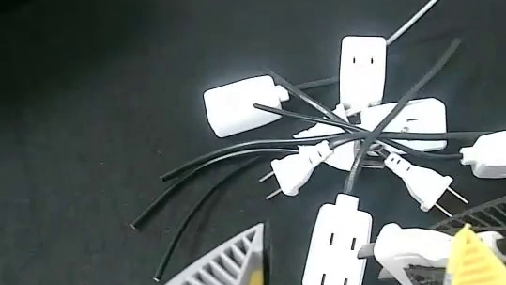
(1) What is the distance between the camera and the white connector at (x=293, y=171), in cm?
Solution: About 26.0 centimetres
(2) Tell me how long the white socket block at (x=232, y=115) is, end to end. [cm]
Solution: About 5.6 centimetres
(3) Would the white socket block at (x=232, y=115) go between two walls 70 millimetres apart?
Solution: Yes
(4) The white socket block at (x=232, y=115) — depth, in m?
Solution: About 0.283 metres
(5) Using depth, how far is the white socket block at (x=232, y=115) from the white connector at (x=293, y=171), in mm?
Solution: About 59 millimetres
